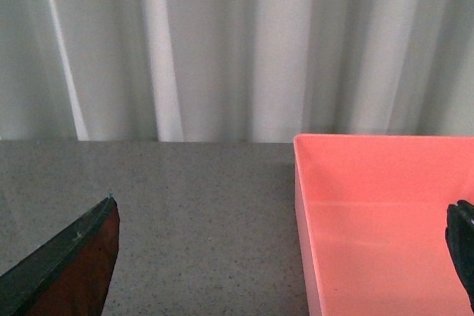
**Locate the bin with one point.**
x=393, y=247

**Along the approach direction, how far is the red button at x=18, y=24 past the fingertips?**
No red button in view.

